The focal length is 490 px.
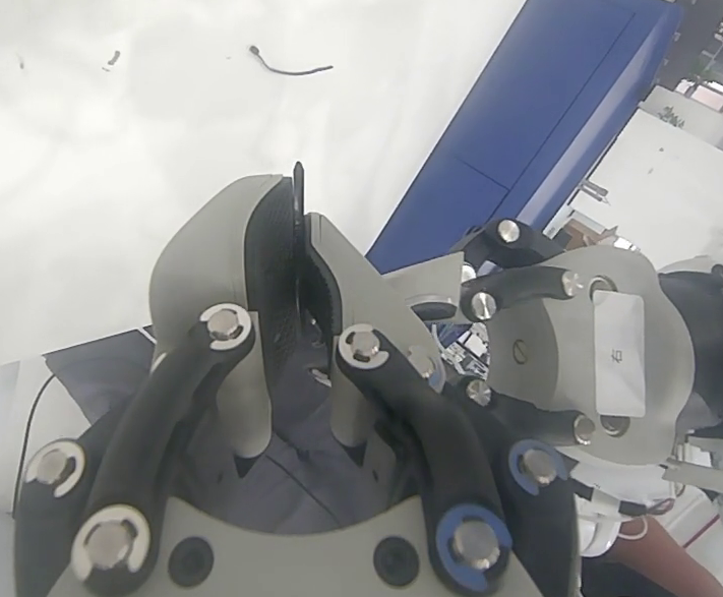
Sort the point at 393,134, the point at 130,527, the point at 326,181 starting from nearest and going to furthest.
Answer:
the point at 130,527 → the point at 326,181 → the point at 393,134

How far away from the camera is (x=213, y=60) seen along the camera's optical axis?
0.264 meters

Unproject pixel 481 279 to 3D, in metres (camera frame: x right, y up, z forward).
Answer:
(0.039, 0.007, 0.164)

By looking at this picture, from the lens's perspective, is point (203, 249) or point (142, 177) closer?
point (203, 249)

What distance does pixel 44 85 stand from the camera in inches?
7.67

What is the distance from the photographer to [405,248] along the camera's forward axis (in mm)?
778

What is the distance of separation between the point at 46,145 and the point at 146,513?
0.222 m

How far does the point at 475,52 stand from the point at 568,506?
0.598 metres

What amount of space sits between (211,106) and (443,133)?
19.59 inches

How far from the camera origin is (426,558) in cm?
6.5

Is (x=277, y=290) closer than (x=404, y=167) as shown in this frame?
Yes

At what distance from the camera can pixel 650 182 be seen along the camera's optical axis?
22.486 ft

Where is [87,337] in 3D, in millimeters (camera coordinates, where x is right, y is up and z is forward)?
(-200, -30, 343)

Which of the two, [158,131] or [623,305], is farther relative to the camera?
[158,131]

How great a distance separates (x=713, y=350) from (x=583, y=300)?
0.052 m

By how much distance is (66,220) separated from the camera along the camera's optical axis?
0.840 ft

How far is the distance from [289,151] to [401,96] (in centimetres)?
16.9

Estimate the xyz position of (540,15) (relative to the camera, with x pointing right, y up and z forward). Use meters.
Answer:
(0.251, 0.389, 0.647)

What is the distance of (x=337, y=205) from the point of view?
0.543 meters

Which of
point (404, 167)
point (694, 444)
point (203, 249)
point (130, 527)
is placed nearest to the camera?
point (130, 527)

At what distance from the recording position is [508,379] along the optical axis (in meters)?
0.185

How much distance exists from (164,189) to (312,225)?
8.99 inches

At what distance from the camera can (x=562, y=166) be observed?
0.748 m
